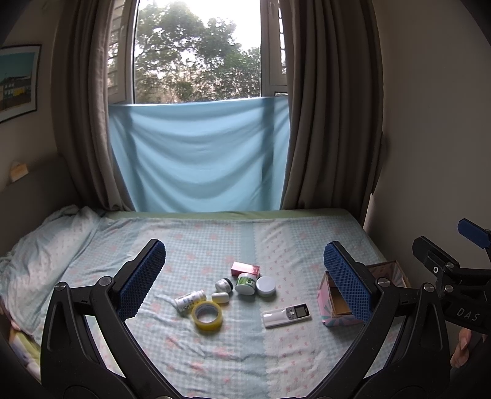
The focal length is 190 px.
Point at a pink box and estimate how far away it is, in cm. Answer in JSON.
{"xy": [245, 269], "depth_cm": 66.3}
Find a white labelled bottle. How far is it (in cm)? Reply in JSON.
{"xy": [190, 300], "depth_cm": 52.9}
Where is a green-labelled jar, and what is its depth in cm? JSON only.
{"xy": [245, 284], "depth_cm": 57.7}
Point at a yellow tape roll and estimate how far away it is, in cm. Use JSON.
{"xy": [207, 316], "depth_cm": 51.2}
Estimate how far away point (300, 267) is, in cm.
69.7
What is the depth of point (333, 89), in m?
0.808
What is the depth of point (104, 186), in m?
0.979
